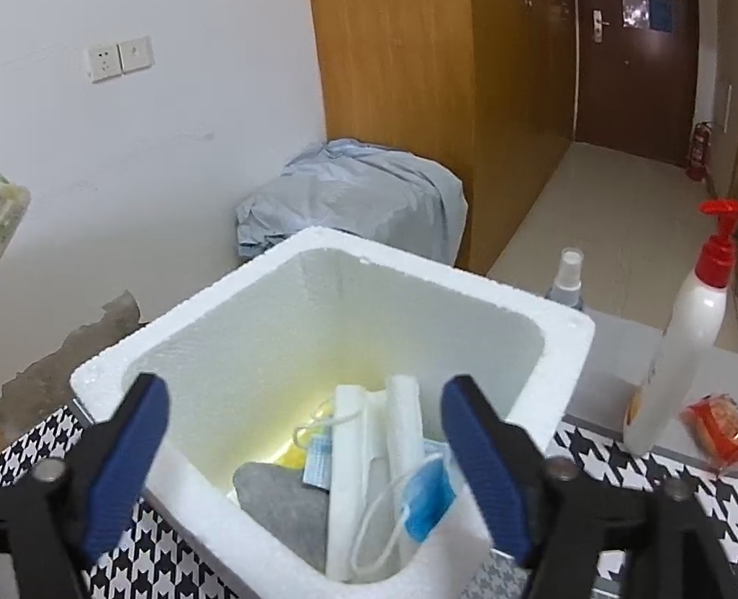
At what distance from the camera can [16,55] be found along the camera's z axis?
61.1cm

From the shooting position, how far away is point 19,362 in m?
0.851

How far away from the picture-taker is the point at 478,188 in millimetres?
1438

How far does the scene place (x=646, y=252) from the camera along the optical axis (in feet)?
6.254

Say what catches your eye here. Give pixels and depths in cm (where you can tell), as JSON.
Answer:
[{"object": "red packet", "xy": [725, 425]}, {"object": "blue face mask", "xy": [430, 493], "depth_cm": 17.4}, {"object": "grey cloth", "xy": [282, 500], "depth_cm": 22.9}, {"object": "small spray bottle", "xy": [567, 277], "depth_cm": 30.1}, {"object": "white foam box", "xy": [556, 342], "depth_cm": 17.8}, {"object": "blue sheet", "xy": [354, 191], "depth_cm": 127.3}]

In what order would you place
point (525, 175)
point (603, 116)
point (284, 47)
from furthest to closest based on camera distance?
point (603, 116), point (525, 175), point (284, 47)

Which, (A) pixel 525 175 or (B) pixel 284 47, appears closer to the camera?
(B) pixel 284 47

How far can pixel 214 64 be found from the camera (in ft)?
3.520

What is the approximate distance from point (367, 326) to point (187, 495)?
161 mm

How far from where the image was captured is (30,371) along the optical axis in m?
0.883

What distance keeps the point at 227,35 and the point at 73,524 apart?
1.335m

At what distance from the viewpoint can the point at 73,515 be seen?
5.9cm

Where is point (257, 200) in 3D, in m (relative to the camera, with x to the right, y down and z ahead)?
(-0.340, -0.305, 1.301)

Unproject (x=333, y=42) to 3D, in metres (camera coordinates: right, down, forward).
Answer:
(-0.101, -0.888, 1.344)

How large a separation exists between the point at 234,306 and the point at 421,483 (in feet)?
0.415

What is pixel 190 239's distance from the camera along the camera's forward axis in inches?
48.12

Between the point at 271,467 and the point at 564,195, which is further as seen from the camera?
the point at 564,195

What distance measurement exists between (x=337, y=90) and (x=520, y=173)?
936 millimetres
